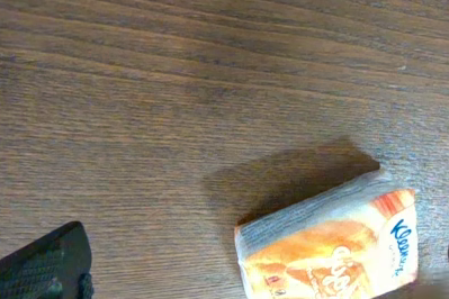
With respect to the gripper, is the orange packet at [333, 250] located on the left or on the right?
right
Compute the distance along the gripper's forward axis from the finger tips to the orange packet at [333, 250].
3.3 centimetres
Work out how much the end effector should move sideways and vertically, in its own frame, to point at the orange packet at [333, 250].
2.5 centimetres right, 3.9 centimetres down
